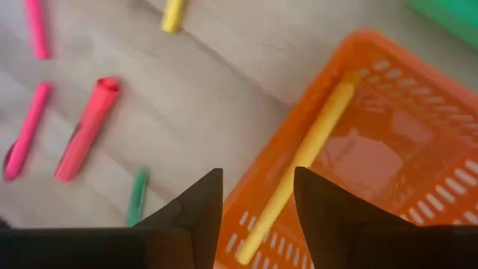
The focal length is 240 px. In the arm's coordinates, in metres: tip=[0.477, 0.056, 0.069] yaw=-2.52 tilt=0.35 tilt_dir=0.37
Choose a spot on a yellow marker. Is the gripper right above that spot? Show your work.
Yellow marker: at (308, 156)
Where the gripper would land: (268, 164)
Error right in the image ≈ 0.018 m
Error up in the image ≈ -0.003 m
Image right, in the arm's axes = (cos(yaw), sin(yaw)) = (cos(-2.52), sin(-2.52)) = (-0.813, -0.582)
Image up, in the arm's axes = (-sin(yaw), cos(yaw)) = (0.582, -0.813)
Move = error right × image right + error up × image up = 0.018 × (-0.813, -0.582) + (-0.003) × (0.582, -0.813) = (-0.016, -0.008) m
New position = tip + move = (0.477, 0.056) + (-0.016, -0.008) = (0.461, 0.048) m
Distance to move = √((-0.016)² + (-0.008)²) = 0.018 m
Lined up (within 0.02 m)? 0.018 < 0.02, so yes
